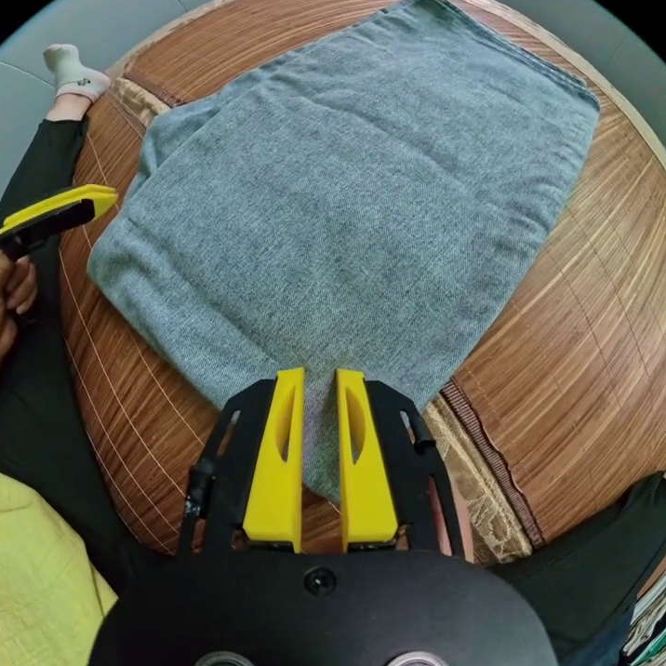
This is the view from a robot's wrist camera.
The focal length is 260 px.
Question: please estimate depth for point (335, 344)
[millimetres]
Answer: 149 mm

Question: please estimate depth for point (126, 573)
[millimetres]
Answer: 131 mm

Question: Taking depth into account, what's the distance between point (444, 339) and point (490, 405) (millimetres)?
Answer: 62 mm

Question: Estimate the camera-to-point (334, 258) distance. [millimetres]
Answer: 154 mm

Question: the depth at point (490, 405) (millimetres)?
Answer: 153 mm

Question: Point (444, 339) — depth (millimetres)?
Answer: 143 mm

